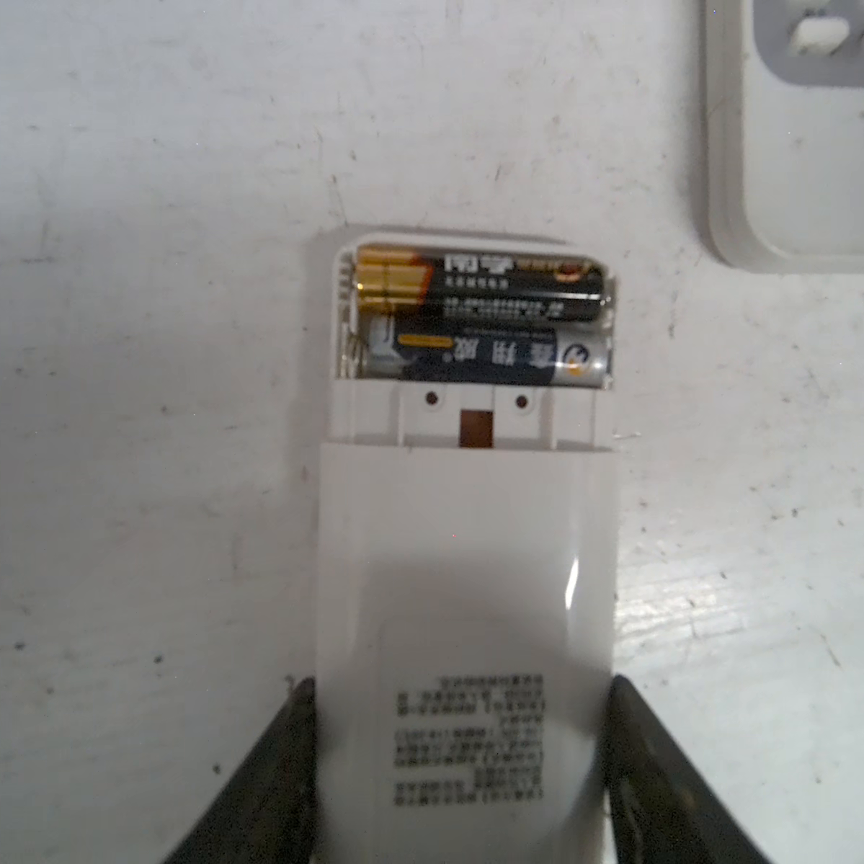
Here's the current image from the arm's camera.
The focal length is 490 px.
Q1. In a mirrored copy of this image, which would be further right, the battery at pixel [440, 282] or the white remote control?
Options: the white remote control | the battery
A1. the battery

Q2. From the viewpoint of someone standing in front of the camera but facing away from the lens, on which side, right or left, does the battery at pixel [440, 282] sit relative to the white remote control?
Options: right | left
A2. left

